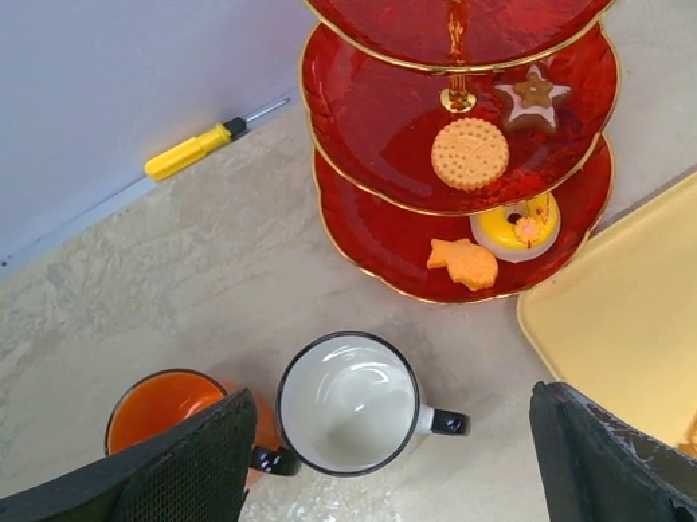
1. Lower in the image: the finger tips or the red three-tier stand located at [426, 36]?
The finger tips.
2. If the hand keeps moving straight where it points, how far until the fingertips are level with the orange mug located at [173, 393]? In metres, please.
0.135 metres.
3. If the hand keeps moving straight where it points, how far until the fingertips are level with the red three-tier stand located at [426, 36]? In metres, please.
0.178 metres.
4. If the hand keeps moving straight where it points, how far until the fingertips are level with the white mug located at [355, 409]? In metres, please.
0.155 metres.
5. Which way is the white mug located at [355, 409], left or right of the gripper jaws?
Left.
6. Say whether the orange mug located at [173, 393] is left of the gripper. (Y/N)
Y.
